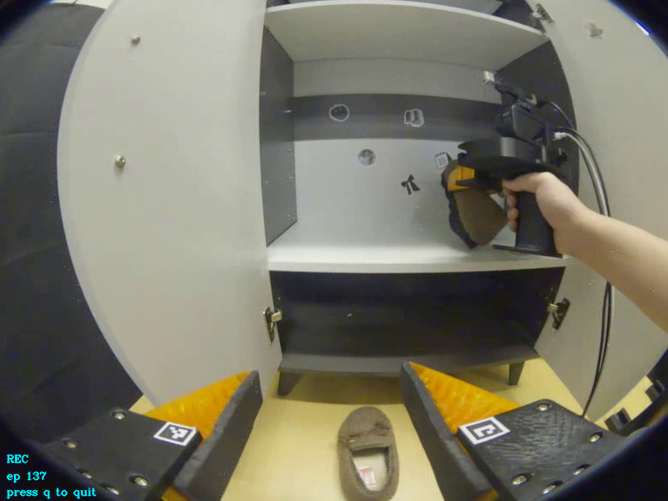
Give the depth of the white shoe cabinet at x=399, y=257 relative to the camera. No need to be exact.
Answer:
365 mm.
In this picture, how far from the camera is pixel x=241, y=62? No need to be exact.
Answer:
223 mm.
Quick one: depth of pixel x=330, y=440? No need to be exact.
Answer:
377 mm or so.
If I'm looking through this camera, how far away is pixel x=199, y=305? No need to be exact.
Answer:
Pixel x=199, y=305 sits about 209 mm away.
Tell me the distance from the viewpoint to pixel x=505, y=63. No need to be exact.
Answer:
Close to 361 mm.
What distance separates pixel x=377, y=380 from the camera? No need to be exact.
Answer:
That's 527 mm.
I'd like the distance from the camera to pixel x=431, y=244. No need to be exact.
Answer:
Somewhere near 426 mm.
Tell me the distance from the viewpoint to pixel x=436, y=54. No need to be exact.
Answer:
Close to 393 mm.
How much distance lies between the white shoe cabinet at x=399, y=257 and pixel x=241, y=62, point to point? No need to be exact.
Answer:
Just about 343 mm.
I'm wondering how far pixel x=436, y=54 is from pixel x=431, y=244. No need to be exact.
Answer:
I'd say 445 mm.
